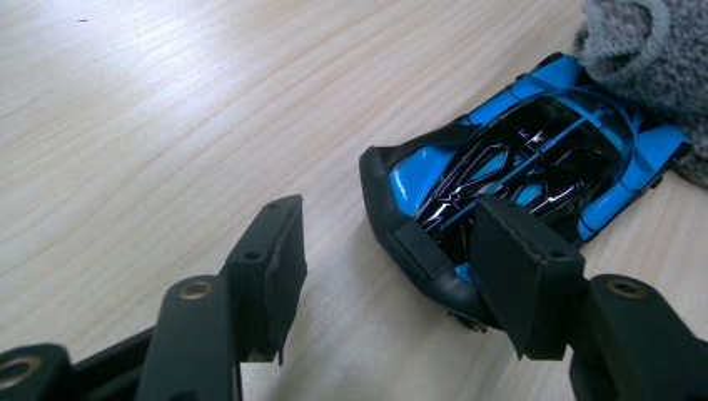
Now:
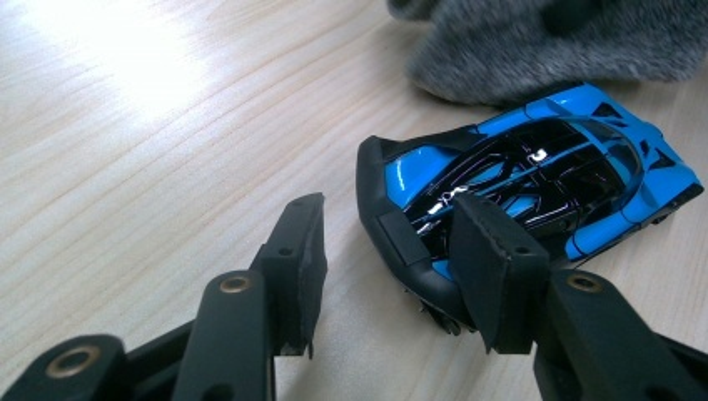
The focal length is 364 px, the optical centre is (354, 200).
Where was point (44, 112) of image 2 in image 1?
[134, 80]
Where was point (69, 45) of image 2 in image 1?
[148, 19]
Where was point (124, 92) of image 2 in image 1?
[203, 62]
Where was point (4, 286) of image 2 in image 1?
[122, 231]
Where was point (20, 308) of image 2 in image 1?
[138, 250]
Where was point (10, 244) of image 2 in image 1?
[122, 196]
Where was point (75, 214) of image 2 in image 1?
[173, 171]
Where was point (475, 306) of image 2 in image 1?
on the gripper
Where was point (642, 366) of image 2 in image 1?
on the gripper
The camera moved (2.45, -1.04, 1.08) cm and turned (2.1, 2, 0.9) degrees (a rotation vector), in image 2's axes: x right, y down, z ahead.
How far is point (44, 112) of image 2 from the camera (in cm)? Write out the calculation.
Match in image 1: (134, 80)
Lens distortion: small
Corrected for the turn = (134, 80) rotated by (-2.1, -2, -0.9) degrees = (117, 96)
Shift in x = 117 - 44 = 73 px
Pixels from centre = 117 - 354 = -237 px
Depth = (focal length × move right - pixels from centre × move ahead) / shift = (364 × 2.45 - (-237) × 1.08) / 73 = (891.8 - (-255.96)) / 73 = 1147.76 / 73 = 15.7 cm
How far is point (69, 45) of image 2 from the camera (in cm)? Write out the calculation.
Match in image 1: (148, 19)
Lens distortion: small
Corrected for the turn = (148, 19) rotated by (-2.1, -2, -0.9) degrees = (132, 35)
Shift in x = 132 - 69 = 63 px
Pixels from centre = 132 - 354 = -222 px
Depth = (focal length × move right - pixels from centre × move ahead) / shift = (364 × 2.45 - (-222) × 1.08) / 63 = (891.8 - (-239.76)) / 63 = 1131.56 / 63 = 18.0 cm
